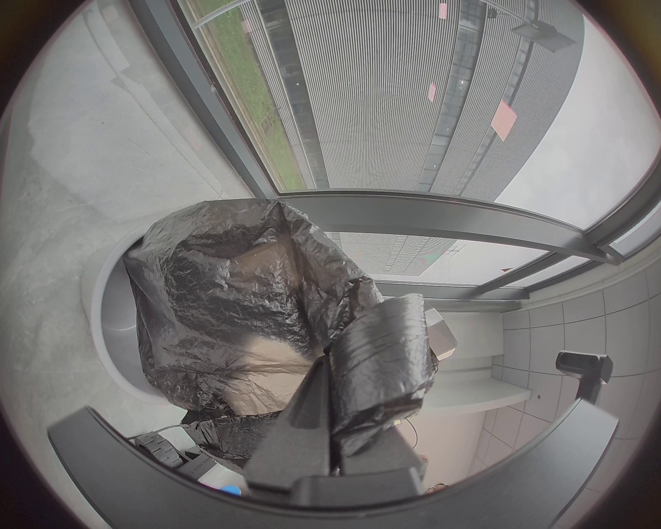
**Question:** What's the camera depth reading for the surface at (491, 223)? Report lengths in cm. Tell me briefly.
**Answer:** Around 61.2 cm.

**Question:** Which is farther from the spot the photo was taken from, the surface at (398, 168) or the surface at (405, 128)? Answer in a sentence.
**Answer:** It's the surface at (398, 168).

**Question:** What is the depth value of the surface at (345, 193)? Report lengths in cm. Answer in a sentence.
**Answer:** The surface at (345, 193) sits about 73.5 cm away.

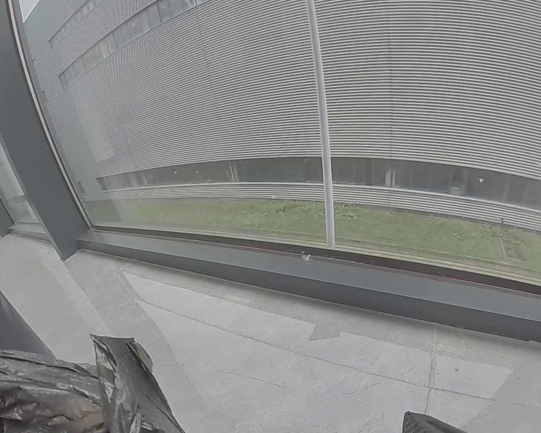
**Question:** What's the camera depth reading for the surface at (116, 313)? Report lengths in cm. Tell me briefly.
**Answer:** Around 53.8 cm.

**Question:** Which is farther from the spot the photo was taken from, the surface at (134, 266) or the surface at (397, 116)? Answer in a sentence.
**Answer:** It's the surface at (134, 266).

**Question:** What is the depth value of the surface at (313, 343)? Report lengths in cm. Answer in a sentence.
**Answer:** The surface at (313, 343) sits about 39.1 cm away.

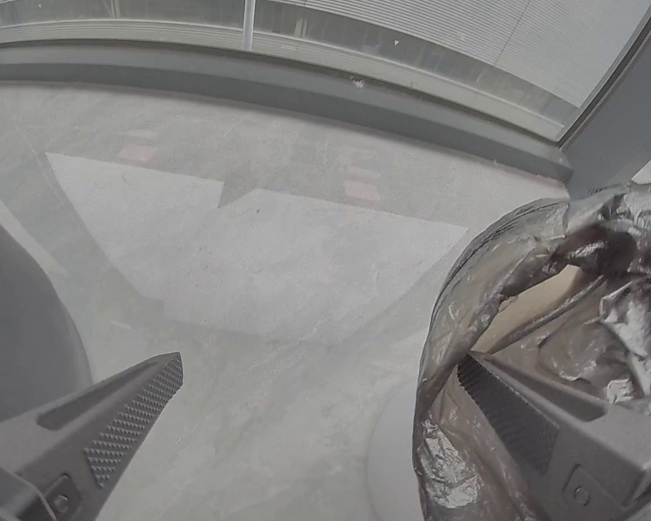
**Question:** What's the camera depth reading for the surface at (118, 208)? Report lengths in cm. Tell me briefly.
**Answer:** Around 29.6 cm.

**Question:** Which is farther from the spot the photo was taken from, the surface at (216, 197) or the surface at (385, 66)? Answer in a sentence.
**Answer:** It's the surface at (385, 66).

**Question:** What is the depth value of the surface at (149, 305)? Report lengths in cm. Answer in a sentence.
**Answer:** The surface at (149, 305) sits about 25.9 cm away.

